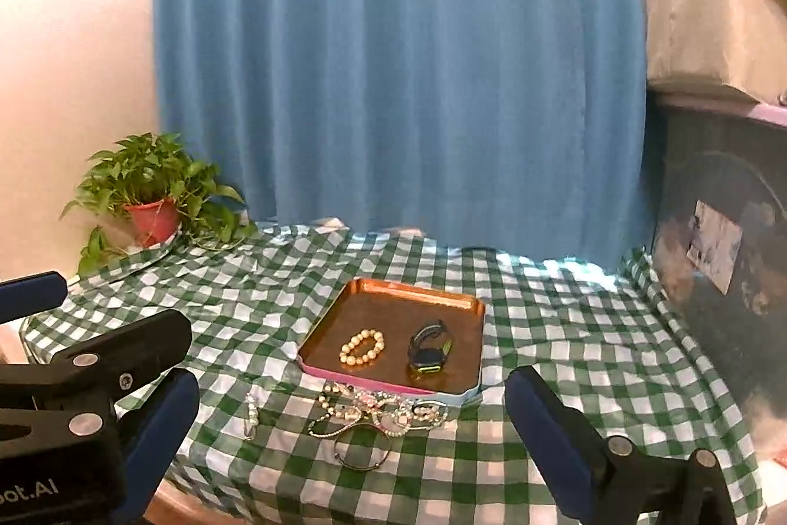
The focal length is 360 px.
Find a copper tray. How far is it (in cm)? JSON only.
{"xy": [398, 310], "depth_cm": 61.7}
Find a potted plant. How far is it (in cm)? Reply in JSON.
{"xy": [148, 182], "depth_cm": 75.9}
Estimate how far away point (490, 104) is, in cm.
64.0
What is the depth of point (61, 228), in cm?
67.9
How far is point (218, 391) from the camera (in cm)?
44.2
